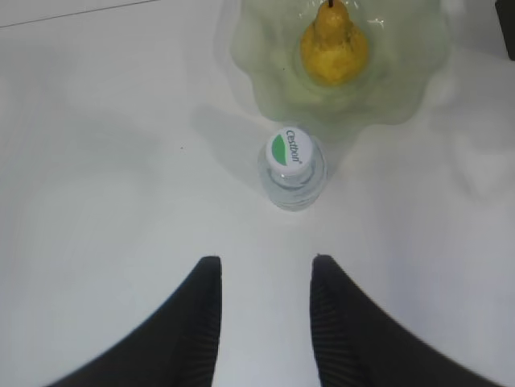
In image space, the end effector points at the pear located at (333, 43) after moving up.
The bottle located at (292, 165) lies at roughly 26.2 centimeters from the camera.
The remaining forward travel before the fingers are even with the pear located at (333, 43) is 31.3 centimeters.
